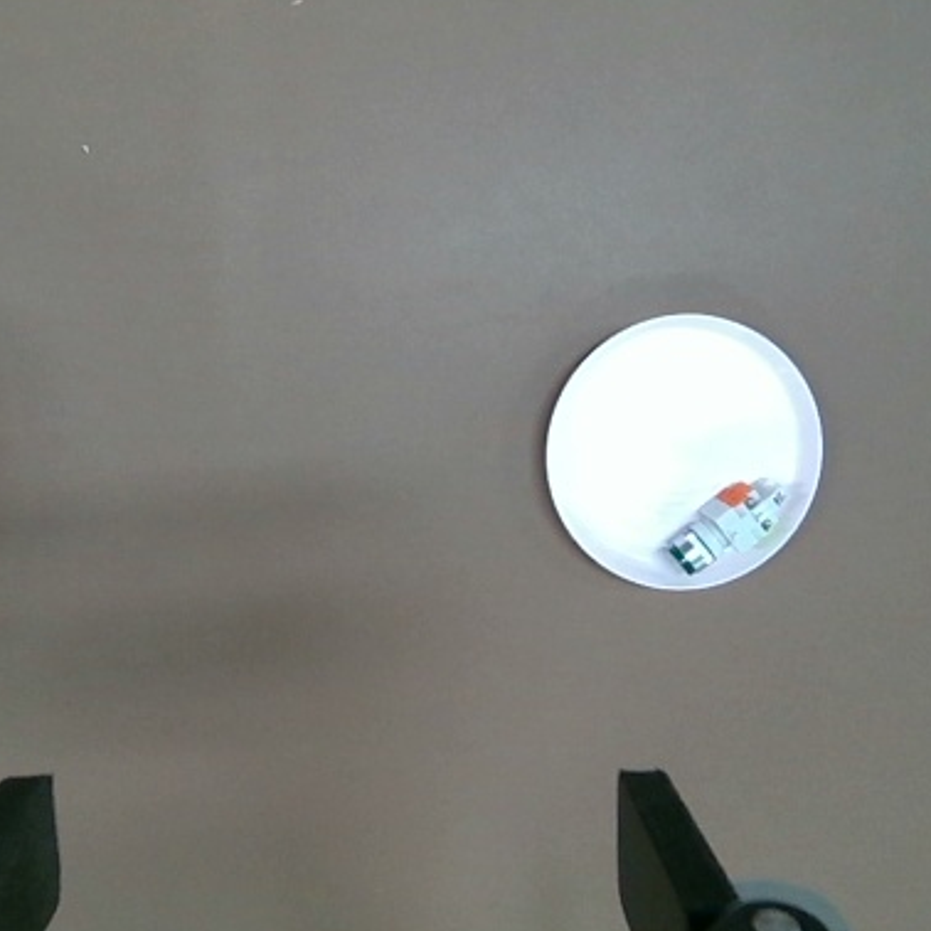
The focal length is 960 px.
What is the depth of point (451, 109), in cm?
62.6
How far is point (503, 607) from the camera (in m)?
0.66
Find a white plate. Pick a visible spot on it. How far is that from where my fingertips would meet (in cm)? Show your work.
Where the fingertips would meet: pixel (337, 791), depth ≈ 16.4 cm
White plate: pixel (685, 405), depth ≈ 64.1 cm
Ahead = object depth - fingertip depth = 64.1 - 16.4 = 47.7 cm
Right of the fingertips ≈ 20.3 cm
Down from the fingertips ≈ -8.6 cm
Distance = √(ahead² + right² + down²) = √(47.7² + 20.3² + (-8.6)²) = 52.5 cm
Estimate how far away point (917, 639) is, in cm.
66.5
